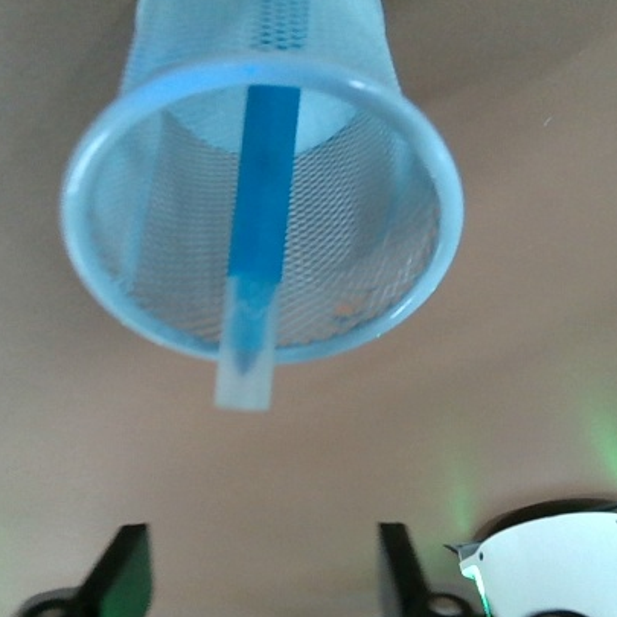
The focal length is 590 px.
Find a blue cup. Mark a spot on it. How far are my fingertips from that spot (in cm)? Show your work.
Where the fingertips would meet: at (263, 547), depth ≈ 16.4 cm
Blue cup: at (262, 209), depth ≈ 16.2 cm
Ahead = object depth − fingertip depth = 16.2 − 16.4 = -0.2 cm
Right of the fingertips ≈ 0.0 cm
Down from the fingertips ≈ -9.4 cm
Straight-line distance = √(ahead² + right² + down²) = √((-0.2)² + 0.0² + (-9.4)²) = 9.4 cm
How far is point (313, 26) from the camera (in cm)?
12.2
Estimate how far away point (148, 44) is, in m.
0.138
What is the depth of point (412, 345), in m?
0.321
